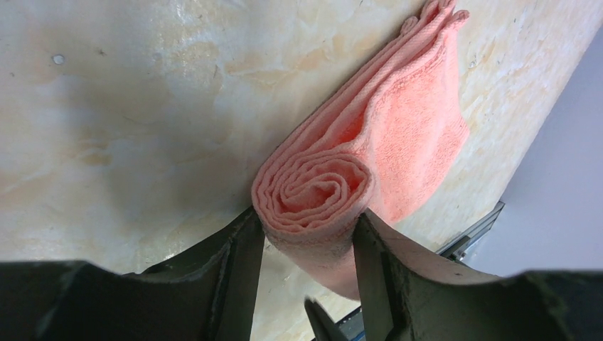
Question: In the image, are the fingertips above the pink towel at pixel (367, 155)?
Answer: No.

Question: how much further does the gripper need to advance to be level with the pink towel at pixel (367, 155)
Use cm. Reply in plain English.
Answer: Around 1.8 cm to go.

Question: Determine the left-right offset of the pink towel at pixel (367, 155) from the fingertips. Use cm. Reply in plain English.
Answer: About 2.9 cm to the right, I think.

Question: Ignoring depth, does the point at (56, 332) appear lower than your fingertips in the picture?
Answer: Yes.

